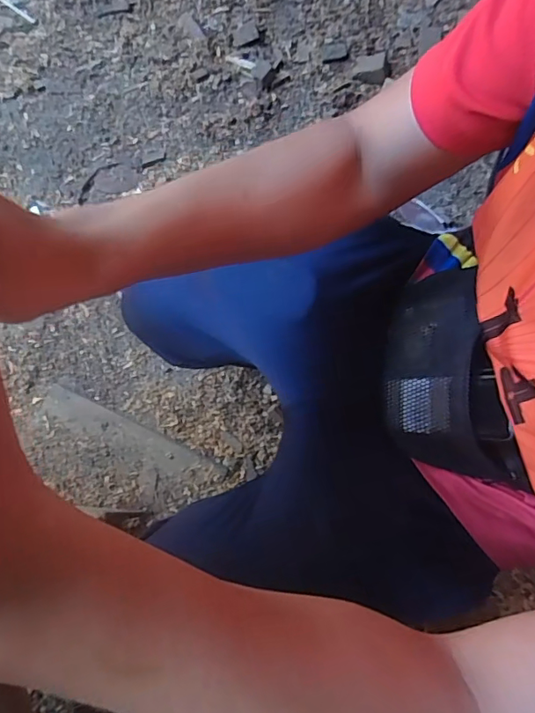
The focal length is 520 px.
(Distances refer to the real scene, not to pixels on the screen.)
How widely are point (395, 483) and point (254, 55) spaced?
941mm

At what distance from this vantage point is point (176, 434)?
32.82 inches

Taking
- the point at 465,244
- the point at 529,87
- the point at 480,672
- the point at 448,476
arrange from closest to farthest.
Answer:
the point at 480,672 < the point at 529,87 < the point at 448,476 < the point at 465,244

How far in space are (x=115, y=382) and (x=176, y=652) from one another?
0.723 m

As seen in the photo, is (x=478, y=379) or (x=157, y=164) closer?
(x=478, y=379)

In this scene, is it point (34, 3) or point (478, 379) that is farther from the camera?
point (34, 3)

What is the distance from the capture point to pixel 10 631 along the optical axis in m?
0.150

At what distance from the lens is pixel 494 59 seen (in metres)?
0.278

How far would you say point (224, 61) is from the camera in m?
1.031

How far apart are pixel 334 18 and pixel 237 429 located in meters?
0.880

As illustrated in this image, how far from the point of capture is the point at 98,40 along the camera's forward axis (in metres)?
1.029

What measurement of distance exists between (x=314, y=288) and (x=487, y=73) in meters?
0.268

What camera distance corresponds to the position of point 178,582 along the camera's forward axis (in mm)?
186

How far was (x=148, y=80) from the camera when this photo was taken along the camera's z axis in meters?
1.002

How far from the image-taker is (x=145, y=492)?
801mm

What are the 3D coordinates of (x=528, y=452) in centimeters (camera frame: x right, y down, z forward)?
(18.8, 6.9, 37.2)

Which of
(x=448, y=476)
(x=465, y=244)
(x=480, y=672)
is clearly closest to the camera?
(x=480, y=672)

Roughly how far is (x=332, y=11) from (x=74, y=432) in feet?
3.254

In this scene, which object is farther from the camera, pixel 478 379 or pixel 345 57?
pixel 345 57

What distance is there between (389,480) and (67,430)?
552 millimetres

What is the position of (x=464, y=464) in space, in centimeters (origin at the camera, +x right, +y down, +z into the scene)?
(18.1, 9.9, 47.4)

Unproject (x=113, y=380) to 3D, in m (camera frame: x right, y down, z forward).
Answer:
(-0.257, 0.040, 0.859)

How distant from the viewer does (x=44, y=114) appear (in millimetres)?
962
